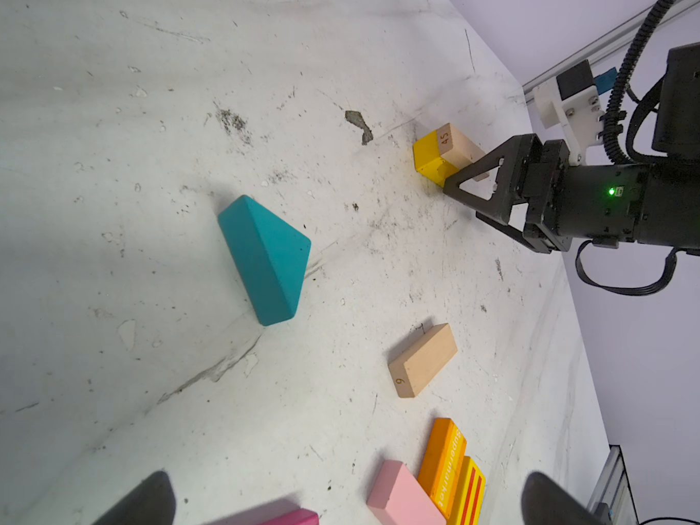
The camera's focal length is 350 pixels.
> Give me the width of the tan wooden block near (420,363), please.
~30mm
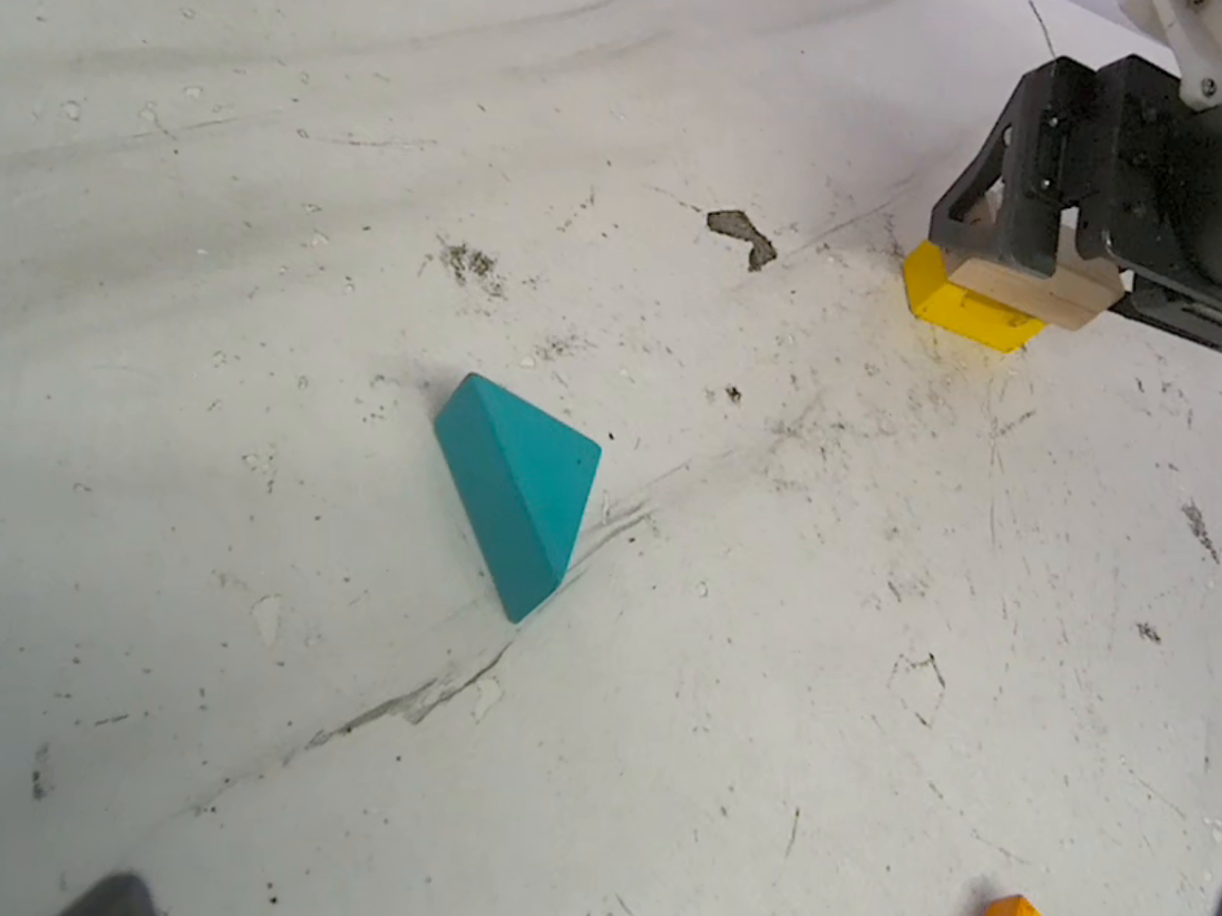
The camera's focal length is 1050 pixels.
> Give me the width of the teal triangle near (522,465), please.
~37mm
